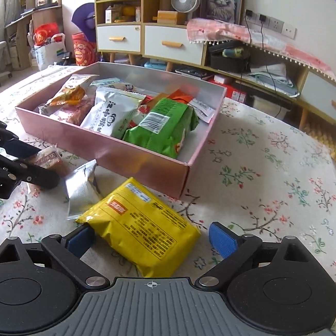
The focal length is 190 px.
Input: Say which is more distant from the camera: the point at column 203, row 54 or the floral desk at column 269, row 181.
Output: The point at column 203, row 54.
Input: Based on this photo, what's the distance between the yellow foil snack packet at column 144, row 227 and the floral desk at column 269, row 181? Round it.
Output: 16 centimetres.
Input: How far from the camera would you say the yellow foil snack packet at column 144, row 227 is? Round it.
Output: 12 centimetres.
Input: depth of the point at column 185, row 265
Round it.
Output: 13 centimetres.
Input: Taking depth into account, what's the distance between the point at column 221, row 300 and the point at column 306, row 135? Round it.
Output: 36 centimetres.
Input: How far does the camera sit from the point at column 221, row 300? Round it.
Output: 5 centimetres.
Input: The point at column 306, row 135 — depth? Round it.
Output: 29 centimetres.
Input: Compute the depth of the point at column 311, row 242 in camera coordinates. Round it.
Output: 15 centimetres.
